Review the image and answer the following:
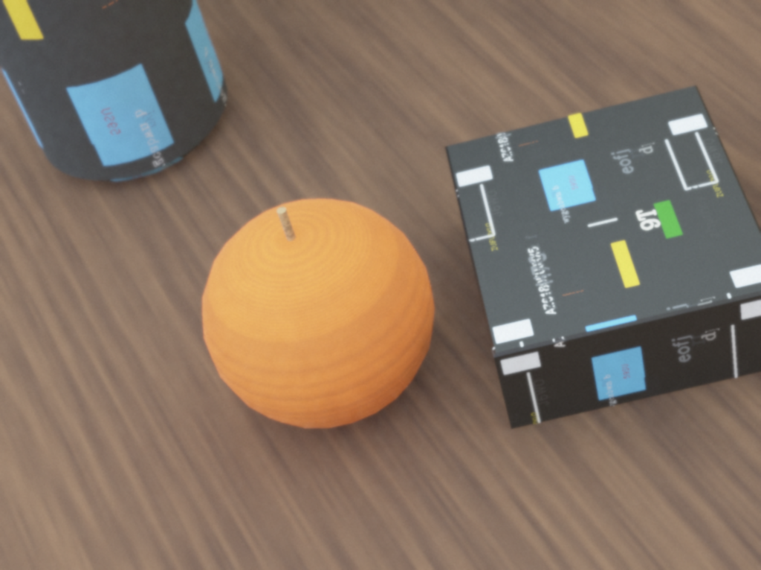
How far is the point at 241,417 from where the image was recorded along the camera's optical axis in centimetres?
42.9

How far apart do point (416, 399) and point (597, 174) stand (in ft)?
0.268

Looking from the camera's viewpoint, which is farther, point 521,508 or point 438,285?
point 438,285

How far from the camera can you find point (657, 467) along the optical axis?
0.386 metres

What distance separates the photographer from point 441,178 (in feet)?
1.581

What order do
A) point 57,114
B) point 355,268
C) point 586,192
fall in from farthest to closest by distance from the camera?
point 57,114
point 586,192
point 355,268

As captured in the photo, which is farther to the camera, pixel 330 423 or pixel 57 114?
pixel 57 114

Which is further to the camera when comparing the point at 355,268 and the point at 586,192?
the point at 586,192

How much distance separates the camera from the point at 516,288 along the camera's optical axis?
1.303 ft

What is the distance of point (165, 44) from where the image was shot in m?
0.484

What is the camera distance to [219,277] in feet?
1.295

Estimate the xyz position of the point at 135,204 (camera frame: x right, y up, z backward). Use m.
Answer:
(-0.084, 0.027, -0.506)

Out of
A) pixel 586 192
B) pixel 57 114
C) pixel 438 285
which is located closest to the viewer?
pixel 586 192

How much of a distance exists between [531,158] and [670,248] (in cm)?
5.6

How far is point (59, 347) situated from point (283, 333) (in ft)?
0.377

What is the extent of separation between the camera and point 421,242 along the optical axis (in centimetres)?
46.4

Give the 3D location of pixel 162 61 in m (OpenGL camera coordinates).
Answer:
(-0.071, 0.073, -0.486)

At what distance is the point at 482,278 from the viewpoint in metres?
0.402

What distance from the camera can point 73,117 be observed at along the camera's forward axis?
489 millimetres

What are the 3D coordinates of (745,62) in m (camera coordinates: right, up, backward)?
(0.120, 0.073, -0.489)

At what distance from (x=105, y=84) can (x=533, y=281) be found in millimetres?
167

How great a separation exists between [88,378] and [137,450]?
1.45 inches

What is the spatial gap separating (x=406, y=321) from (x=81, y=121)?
0.159 m
